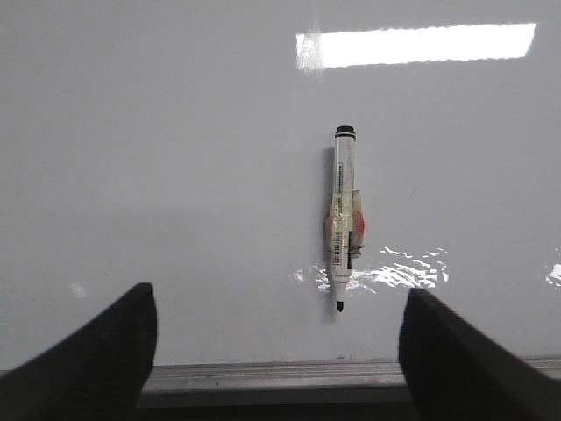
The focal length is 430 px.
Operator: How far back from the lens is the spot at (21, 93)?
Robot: About 35 cm
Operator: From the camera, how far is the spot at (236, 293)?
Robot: About 34 cm
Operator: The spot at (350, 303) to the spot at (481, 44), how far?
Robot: About 24 cm
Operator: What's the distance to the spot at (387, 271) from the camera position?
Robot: About 34 cm
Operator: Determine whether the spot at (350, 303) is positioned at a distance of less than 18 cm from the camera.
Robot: No
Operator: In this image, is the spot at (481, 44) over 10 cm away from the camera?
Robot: Yes
